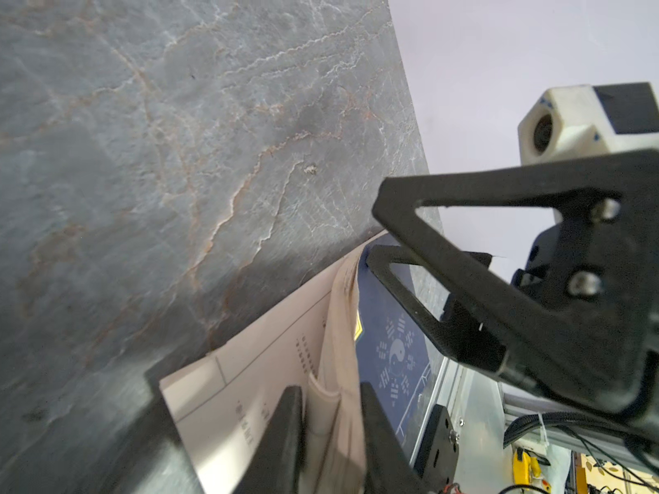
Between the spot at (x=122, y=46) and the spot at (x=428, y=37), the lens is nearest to the spot at (x=122, y=46).
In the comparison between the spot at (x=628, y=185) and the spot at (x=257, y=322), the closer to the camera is the spot at (x=628, y=185).
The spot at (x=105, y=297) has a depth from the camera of 0.086 m.
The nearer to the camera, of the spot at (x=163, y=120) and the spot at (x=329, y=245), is the spot at (x=163, y=120).
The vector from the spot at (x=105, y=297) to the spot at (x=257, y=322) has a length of 0.057 m.
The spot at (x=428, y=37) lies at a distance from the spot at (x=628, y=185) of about 0.283 m.
